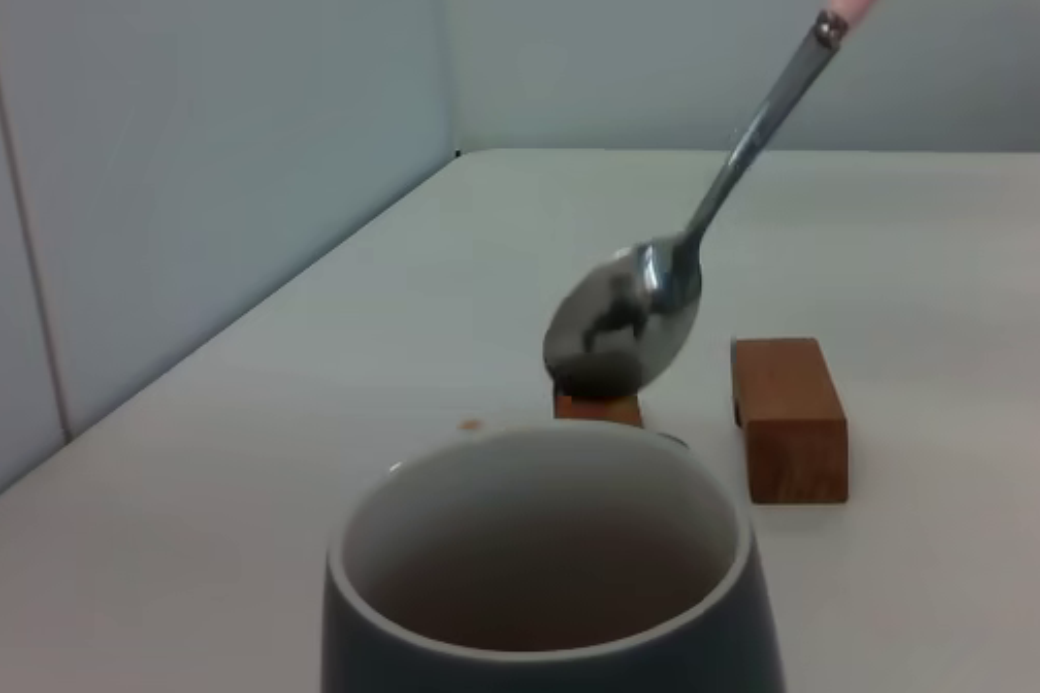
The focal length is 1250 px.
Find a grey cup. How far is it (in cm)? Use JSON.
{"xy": [576, 557], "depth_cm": 25.8}
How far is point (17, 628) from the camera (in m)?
0.37
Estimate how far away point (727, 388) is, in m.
0.47
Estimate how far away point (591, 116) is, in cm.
79.9
